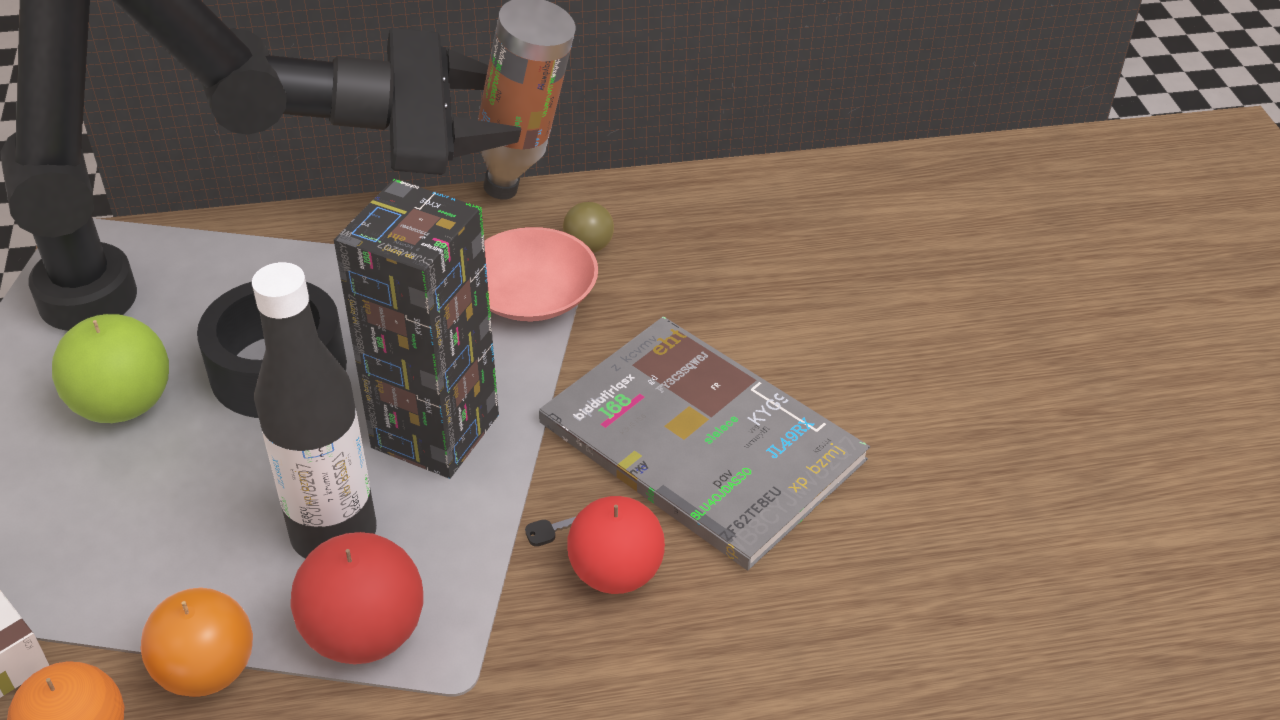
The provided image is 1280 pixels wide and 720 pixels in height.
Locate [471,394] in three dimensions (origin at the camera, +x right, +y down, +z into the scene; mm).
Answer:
(-119, 24, 1028)

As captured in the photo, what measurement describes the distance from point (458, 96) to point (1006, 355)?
68.6 cm

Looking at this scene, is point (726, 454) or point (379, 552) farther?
point (726, 454)

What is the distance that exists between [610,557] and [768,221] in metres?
0.42

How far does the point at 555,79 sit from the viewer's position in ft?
3.81

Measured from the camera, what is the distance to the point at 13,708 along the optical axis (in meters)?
0.85

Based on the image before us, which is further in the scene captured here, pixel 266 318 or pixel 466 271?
pixel 466 271

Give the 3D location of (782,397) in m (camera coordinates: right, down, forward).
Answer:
(0.106, 0.028, 1.084)

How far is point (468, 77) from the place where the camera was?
121.7 centimetres

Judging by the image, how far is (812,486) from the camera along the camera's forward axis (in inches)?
40.28

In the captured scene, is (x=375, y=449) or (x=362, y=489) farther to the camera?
(x=375, y=449)

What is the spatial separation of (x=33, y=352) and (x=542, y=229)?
409 millimetres

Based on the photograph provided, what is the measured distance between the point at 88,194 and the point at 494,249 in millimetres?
313

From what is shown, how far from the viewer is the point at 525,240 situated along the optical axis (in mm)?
1201

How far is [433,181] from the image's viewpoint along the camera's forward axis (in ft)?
5.32

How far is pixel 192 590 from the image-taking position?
90.3 centimetres

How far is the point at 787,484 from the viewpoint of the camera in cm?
102.4
